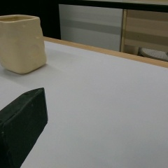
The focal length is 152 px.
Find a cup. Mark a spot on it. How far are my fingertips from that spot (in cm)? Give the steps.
Where the fingertips would meet: pixel (115, 95), depth ~ 11.2 cm
Cup: pixel (17, 42), depth ~ 29.0 cm
Forward = object depth - fingertip depth = 29.0 - 11.2 = 17.8 cm
Right of the fingertips ~ -17.3 cm
Down from the fingertips ~ -8.9 cm
Distance = sqrt(forward**2 + right**2 + down**2) = sqrt(17.8**2 + (-17.3)**2 + (-8.9)**2) = 26.4 cm
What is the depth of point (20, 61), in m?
0.31
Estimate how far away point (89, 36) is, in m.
1.62
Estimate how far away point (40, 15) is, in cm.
126.9
